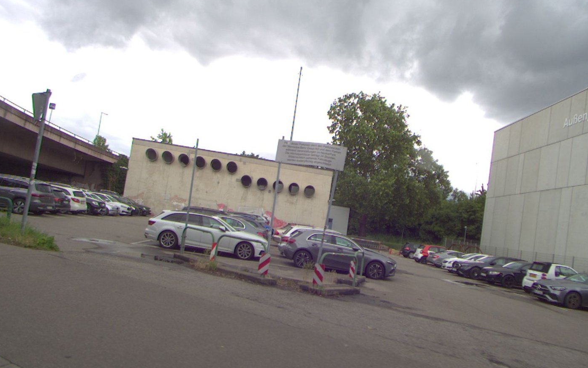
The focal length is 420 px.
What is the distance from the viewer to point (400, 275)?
18192 millimetres

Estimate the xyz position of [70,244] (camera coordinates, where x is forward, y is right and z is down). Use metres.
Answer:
(12.09, -6.44, 1.69)

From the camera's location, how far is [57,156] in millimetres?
52053

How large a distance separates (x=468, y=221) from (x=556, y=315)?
62161 mm

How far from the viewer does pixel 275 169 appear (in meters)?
39.9

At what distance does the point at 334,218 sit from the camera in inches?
2041

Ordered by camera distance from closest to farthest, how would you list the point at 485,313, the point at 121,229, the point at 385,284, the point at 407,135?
1. the point at 485,313
2. the point at 385,284
3. the point at 121,229
4. the point at 407,135

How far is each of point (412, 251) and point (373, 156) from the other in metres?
16.3

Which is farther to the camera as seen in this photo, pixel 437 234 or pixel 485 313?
pixel 437 234

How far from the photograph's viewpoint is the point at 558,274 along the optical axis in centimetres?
1828

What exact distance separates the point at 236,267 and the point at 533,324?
849 centimetres

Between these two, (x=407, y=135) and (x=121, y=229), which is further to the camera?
(x=407, y=135)

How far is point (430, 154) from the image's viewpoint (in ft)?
168

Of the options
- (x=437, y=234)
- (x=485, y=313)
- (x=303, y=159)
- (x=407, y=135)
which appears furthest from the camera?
(x=437, y=234)

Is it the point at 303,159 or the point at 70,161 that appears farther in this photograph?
the point at 70,161

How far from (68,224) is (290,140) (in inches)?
499

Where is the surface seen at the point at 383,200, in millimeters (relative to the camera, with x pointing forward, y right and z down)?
(46156, 9992, 1799)

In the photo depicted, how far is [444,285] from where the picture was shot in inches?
655

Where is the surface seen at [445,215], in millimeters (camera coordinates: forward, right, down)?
(69845, 25662, 5094)

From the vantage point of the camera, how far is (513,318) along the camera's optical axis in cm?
1117

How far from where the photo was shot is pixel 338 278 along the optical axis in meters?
13.5

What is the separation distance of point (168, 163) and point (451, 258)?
26.1m

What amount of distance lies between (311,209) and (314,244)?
24.4 metres
